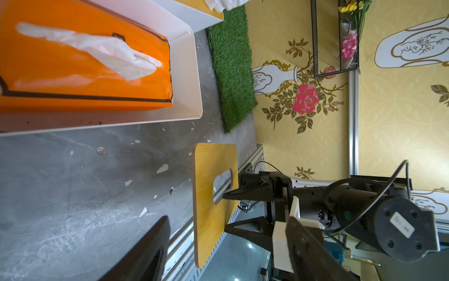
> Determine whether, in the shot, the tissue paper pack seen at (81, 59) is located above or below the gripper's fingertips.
above
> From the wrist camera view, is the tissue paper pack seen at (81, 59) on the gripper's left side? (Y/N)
Y
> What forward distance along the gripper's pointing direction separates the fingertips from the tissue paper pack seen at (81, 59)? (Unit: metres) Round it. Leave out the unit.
0.07
